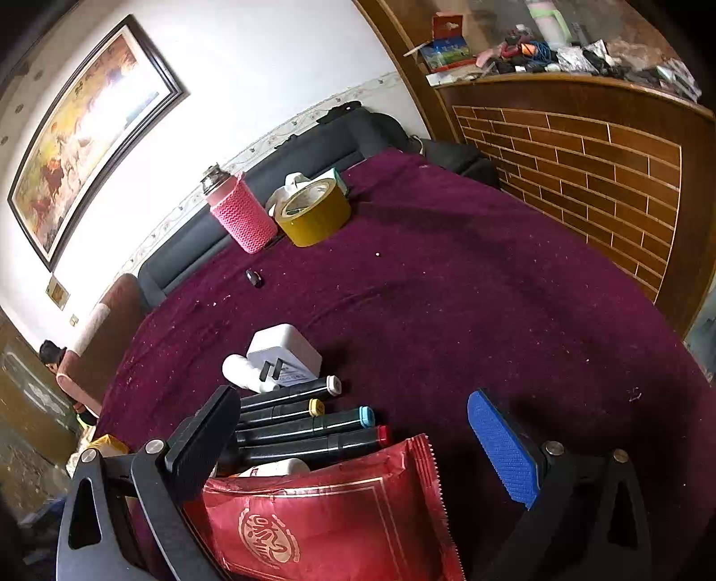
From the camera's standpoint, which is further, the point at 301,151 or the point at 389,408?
the point at 301,151

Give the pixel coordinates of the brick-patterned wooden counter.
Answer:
(581, 148)

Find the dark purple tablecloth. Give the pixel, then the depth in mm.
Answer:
(470, 291), 190 mm

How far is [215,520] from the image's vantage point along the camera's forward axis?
0.364 ft

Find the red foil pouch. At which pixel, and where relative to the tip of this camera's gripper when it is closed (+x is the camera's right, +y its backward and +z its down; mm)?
(322, 523), offset (-15, 36, 58)

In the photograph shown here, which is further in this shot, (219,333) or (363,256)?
(219,333)

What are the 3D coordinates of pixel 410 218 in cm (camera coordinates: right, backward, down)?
(6.5, -29.5, -10.2)

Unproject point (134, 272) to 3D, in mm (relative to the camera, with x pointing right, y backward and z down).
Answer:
(-1638, -1557, -268)

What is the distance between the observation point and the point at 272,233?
481 millimetres

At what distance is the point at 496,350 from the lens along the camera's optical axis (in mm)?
150

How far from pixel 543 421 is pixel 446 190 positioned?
0.893 ft

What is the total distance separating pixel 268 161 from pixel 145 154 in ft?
2.884

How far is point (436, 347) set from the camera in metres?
0.175

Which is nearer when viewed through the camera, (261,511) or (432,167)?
(261,511)

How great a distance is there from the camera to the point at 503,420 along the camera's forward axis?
0.077 m

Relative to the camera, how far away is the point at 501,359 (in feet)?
0.472

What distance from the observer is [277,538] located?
95 mm

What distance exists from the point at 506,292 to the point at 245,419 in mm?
216

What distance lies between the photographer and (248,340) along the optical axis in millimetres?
296

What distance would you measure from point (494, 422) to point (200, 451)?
0.099 meters
